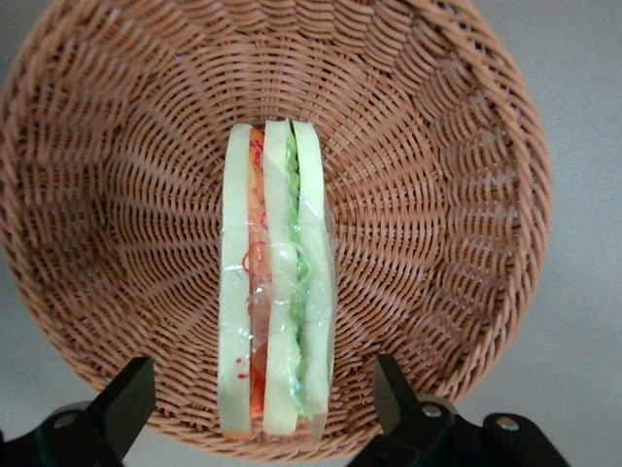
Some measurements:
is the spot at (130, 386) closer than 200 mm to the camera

yes

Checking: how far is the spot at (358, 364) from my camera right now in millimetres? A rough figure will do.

258

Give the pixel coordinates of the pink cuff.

not visible

